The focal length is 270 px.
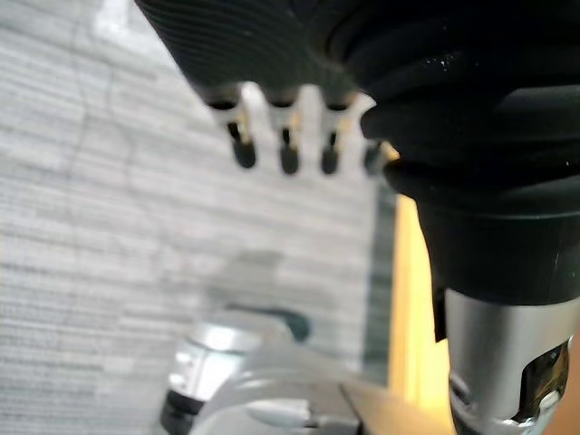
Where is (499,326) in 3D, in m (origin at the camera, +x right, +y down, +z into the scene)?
(0.047, 0.023, 0.063)

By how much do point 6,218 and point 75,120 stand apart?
20.8 centimetres

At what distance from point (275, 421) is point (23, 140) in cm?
64.0

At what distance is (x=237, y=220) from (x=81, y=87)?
397 mm

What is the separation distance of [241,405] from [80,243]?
1.623ft

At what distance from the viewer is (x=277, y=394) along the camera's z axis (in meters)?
0.132

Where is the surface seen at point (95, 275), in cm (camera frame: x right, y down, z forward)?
(-34.6, 8.4, 46.4)

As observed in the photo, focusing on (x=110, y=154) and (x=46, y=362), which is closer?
(x=46, y=362)

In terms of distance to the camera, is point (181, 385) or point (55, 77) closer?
point (181, 385)

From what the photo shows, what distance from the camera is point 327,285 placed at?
60.1 centimetres

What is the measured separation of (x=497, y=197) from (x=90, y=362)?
573 millimetres

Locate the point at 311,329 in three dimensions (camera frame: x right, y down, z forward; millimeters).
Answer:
(27, 214, 561)

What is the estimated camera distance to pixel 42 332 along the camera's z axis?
0.419m

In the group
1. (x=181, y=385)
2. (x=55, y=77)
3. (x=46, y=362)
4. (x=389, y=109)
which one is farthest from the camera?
(x=55, y=77)

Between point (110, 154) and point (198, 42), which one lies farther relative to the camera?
point (110, 154)

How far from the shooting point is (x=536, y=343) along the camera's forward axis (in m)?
0.060

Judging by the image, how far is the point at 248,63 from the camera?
8.3 cm

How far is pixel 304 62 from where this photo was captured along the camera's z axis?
0.270 ft

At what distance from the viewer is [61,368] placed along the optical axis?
41.6 centimetres

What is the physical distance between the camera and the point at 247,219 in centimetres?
57.6

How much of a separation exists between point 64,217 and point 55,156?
0.117 m

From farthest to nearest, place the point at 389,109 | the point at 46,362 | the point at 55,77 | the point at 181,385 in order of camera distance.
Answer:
the point at 55,77
the point at 46,362
the point at 181,385
the point at 389,109

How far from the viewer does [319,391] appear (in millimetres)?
140
